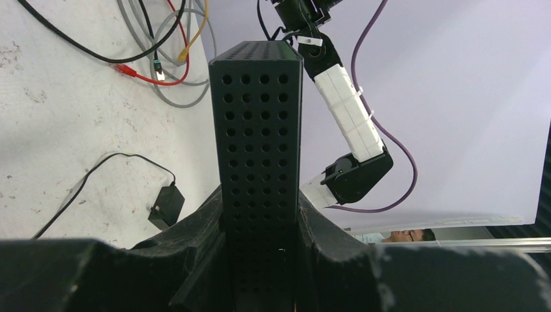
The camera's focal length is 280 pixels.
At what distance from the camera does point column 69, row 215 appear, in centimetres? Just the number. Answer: 36.5
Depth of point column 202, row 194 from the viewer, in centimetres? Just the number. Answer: 69.7
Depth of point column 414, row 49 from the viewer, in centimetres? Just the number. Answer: 75.4
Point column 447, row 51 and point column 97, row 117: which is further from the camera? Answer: point column 447, row 51
